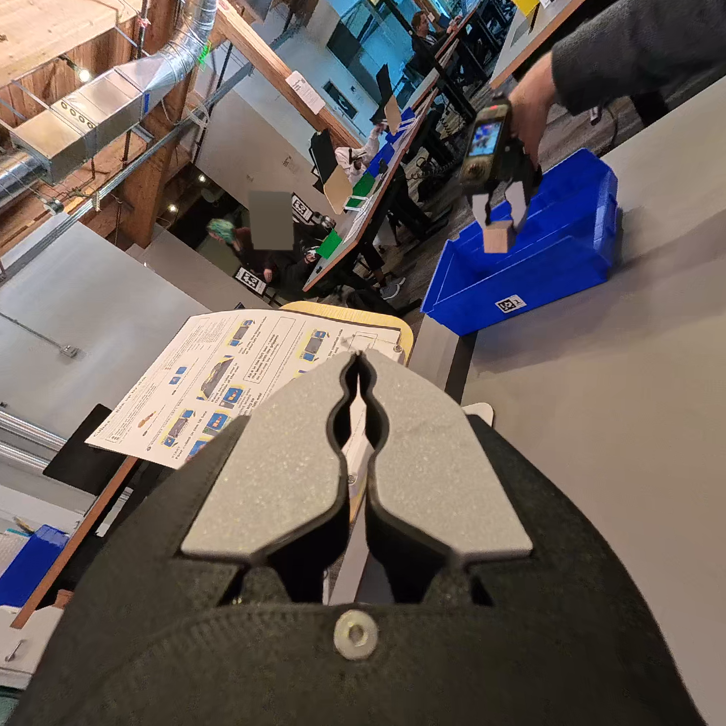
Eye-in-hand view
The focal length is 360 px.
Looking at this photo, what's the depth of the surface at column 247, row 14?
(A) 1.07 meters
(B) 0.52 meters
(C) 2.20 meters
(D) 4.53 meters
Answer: (D)
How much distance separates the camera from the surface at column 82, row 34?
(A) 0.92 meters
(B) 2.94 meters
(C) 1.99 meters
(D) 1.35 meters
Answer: (B)
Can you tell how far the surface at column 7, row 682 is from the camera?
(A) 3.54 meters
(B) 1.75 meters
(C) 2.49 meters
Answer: (C)
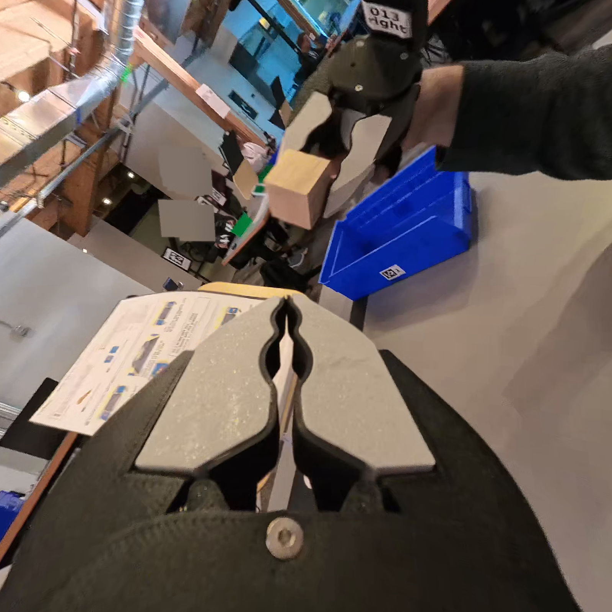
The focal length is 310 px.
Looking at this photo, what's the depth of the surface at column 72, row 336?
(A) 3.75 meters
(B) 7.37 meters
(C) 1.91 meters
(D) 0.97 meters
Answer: (A)
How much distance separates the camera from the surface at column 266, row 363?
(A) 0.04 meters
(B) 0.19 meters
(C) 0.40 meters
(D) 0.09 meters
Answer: (D)
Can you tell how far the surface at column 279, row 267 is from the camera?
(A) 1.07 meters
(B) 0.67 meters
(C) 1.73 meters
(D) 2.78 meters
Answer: (D)
